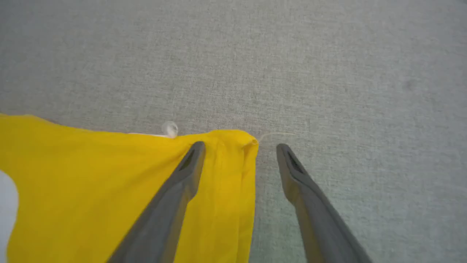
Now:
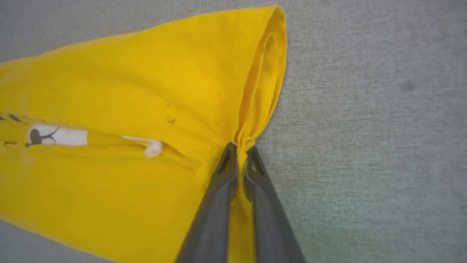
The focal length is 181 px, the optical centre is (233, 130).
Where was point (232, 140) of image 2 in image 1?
moved
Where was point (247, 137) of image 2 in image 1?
moved
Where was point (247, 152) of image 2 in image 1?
moved
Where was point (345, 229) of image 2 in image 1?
out of view
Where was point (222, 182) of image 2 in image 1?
on the gripper
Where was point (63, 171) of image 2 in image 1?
out of view
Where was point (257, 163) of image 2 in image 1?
on the gripper
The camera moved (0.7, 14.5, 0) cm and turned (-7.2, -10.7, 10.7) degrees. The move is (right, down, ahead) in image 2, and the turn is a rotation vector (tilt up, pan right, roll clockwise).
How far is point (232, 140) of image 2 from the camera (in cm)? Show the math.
Match in image 1: it moved, so can't triangulate
Estimated depth: about 9.6 cm
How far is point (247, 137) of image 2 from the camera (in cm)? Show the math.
Match in image 1: it moved, so can't triangulate
Estimated depth: about 9.4 cm
